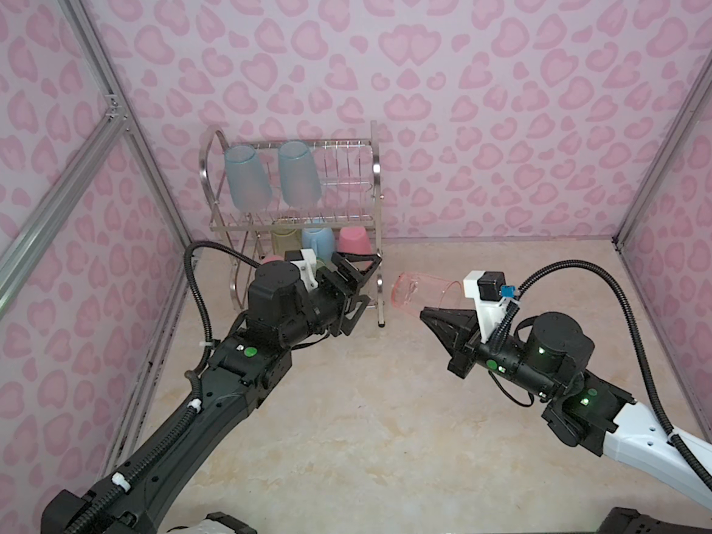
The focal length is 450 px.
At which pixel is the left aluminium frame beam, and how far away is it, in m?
(114, 120), 0.907 m
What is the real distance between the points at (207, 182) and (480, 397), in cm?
68.0
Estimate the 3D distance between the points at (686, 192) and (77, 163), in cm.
124.7
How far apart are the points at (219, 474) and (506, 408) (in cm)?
57.3
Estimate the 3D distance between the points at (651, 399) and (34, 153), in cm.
96.7
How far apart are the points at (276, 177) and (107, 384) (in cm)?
54.6
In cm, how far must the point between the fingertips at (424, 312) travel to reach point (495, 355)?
12.6
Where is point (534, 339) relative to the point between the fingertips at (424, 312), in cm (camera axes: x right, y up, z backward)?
11.8, -2.2, 13.8
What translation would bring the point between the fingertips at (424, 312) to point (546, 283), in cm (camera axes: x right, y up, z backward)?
14.4, 4.3, 10.8
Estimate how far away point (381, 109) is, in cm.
99.0
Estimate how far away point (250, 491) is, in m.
0.832
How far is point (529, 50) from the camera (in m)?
0.897
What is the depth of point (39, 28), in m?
0.737
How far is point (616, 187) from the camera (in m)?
1.138
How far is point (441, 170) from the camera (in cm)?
110.3
